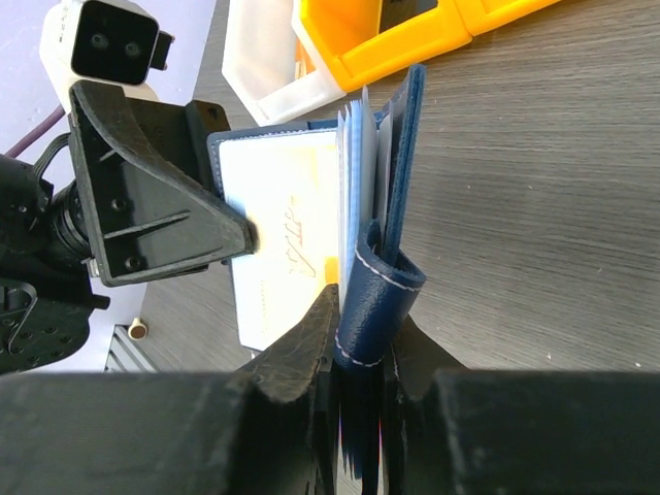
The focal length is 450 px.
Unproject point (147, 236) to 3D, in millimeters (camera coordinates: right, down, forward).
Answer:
(-89, -5, 229)

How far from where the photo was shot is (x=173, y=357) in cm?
60.0

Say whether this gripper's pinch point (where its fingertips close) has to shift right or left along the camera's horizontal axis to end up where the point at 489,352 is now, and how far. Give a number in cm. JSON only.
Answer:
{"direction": "right", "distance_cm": 8.9}

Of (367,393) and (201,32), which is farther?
(201,32)

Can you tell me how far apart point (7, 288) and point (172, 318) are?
0.330 m

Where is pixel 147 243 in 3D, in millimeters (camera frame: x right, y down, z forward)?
(-89, -2, 229)

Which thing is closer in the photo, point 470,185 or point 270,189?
point 270,189

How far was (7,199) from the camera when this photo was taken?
263mm

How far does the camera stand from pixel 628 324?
8.45 inches

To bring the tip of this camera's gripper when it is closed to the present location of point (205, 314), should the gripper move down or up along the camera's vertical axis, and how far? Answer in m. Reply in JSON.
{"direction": "down", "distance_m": 0.063}

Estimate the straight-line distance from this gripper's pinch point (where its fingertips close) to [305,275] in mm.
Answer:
42

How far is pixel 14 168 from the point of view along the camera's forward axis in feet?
0.886

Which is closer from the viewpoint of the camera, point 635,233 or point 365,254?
point 365,254

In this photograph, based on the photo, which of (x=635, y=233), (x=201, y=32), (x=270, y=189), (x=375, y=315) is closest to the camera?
(x=375, y=315)

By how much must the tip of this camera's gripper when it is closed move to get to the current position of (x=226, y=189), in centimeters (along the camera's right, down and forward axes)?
(-5.6, -4.3, 5.2)

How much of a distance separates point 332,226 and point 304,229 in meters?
0.014

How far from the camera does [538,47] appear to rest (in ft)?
0.903

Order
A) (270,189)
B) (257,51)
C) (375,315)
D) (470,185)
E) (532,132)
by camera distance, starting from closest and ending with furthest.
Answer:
1. (375,315)
2. (270,189)
3. (532,132)
4. (470,185)
5. (257,51)

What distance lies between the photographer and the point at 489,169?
0.951ft

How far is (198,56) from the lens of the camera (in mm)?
730

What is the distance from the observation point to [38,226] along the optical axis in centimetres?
27.5

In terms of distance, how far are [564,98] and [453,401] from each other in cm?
27.8

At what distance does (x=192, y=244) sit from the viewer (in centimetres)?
21.4

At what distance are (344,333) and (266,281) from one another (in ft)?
0.364

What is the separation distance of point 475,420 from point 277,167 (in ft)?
0.529

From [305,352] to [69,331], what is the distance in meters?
0.289

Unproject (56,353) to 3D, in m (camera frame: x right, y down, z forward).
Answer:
(-0.190, 0.074, 0.328)
